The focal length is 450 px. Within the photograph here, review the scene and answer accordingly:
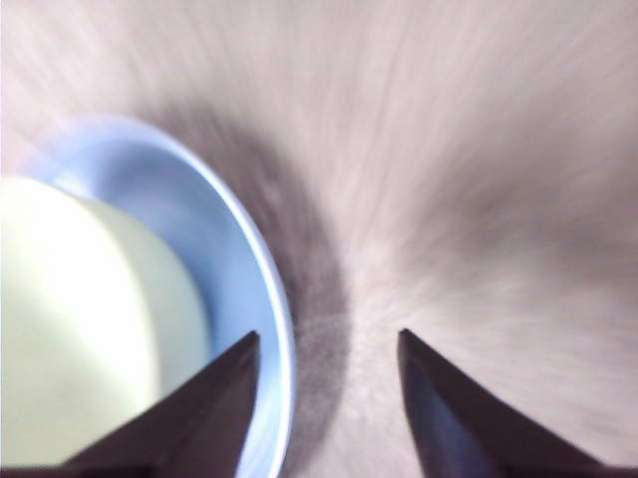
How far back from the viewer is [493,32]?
0.14 m

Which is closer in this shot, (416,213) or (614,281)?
(614,281)

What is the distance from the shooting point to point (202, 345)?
0.590 feet

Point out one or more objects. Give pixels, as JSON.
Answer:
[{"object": "bowl", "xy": [70, 330]}]

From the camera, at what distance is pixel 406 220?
0.525 feet

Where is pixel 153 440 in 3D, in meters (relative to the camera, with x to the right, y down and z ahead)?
(-0.028, 0.033, 0.073)

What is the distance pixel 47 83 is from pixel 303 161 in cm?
17.8

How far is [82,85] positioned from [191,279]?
0.437 feet

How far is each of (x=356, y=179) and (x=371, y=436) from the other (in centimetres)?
9.8

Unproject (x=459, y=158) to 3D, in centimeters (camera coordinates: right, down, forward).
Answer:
(4.4, -2.6, 15.0)

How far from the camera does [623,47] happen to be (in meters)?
0.13

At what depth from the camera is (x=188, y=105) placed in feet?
0.68

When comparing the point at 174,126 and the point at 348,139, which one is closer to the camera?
the point at 348,139

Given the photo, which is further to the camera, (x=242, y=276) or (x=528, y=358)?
(x=242, y=276)

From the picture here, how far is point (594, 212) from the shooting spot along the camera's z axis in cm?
13.4

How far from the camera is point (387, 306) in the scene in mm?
166

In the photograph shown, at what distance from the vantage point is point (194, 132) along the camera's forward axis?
0.21 meters

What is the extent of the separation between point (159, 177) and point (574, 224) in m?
0.17
